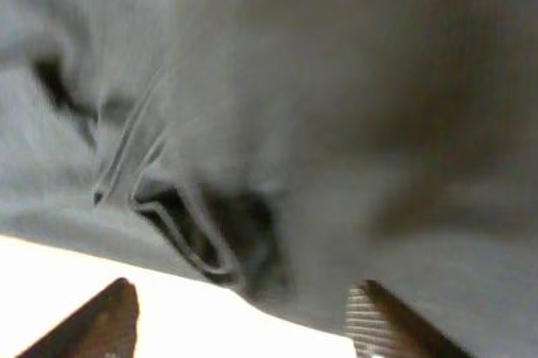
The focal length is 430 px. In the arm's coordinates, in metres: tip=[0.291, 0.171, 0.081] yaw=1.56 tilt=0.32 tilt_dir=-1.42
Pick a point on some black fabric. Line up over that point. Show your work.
Black fabric: at (290, 101)
Where the gripper would land: (312, 136)
Gap right in the picture ≈ -0.010 m
Gap up in the picture ≈ 0.014 m
Picture right, in the arm's axes = (cos(yaw), sin(yaw)) = (cos(1.56), sin(1.56)) = (0.011, 1.000)
Picture up, in the arm's axes = (-sin(yaw), cos(yaw)) = (-1.000, 0.011)
Move = gap right × picture right + gap up × picture up = -0.010 × (0.011, 1.000) + 0.014 × (-1.000, 0.011) = (-0.014, -0.010) m
Goal = tip + move = (0.291, 0.171) + (-0.014, -0.010) = (0.277, 0.161) m
Length of the move = √((-0.014)² + (-0.010)²) = 0.017 m
Lined up before moving (within 0.02 m)? 0.017 < 0.02, so yes
